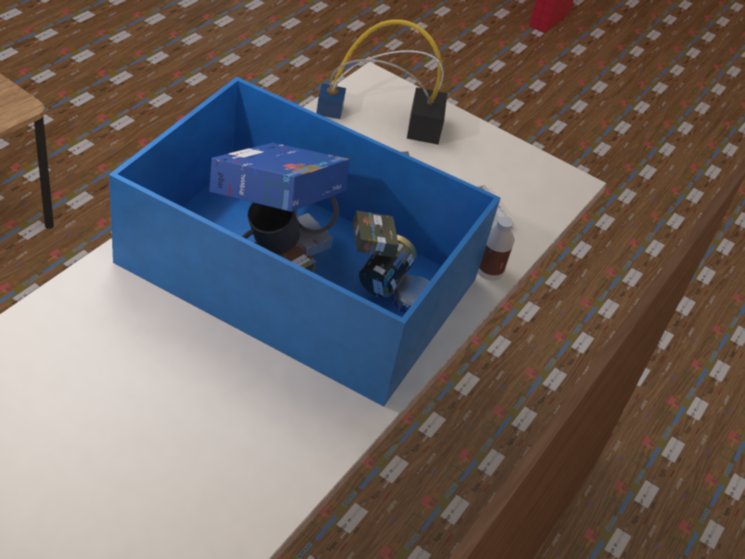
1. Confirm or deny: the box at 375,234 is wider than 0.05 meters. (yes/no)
Yes.
